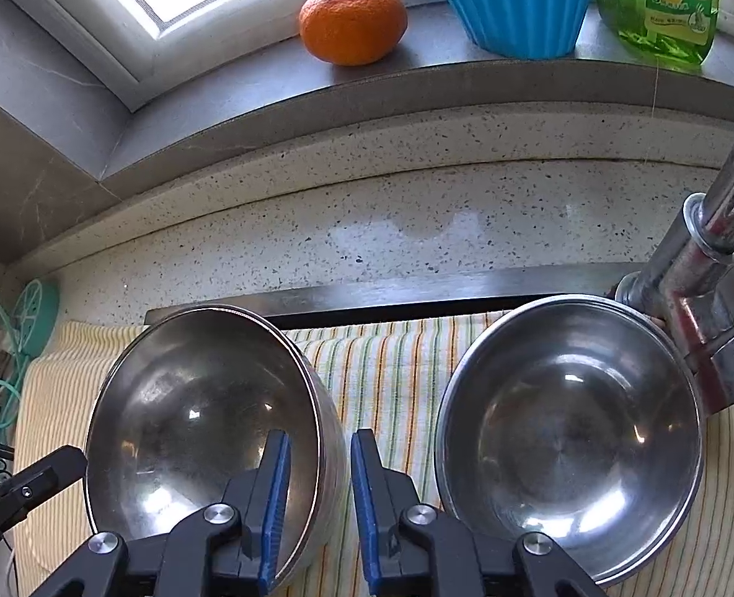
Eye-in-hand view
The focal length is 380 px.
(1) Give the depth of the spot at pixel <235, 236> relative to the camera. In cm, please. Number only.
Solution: 32.2
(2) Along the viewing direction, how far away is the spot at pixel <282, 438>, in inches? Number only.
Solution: 4.3
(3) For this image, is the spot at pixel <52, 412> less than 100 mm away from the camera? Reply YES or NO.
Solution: NO
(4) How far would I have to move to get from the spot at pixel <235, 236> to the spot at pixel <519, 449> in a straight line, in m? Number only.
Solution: 0.278
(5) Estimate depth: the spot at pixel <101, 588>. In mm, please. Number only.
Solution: 41
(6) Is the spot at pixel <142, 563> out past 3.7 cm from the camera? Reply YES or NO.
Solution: YES
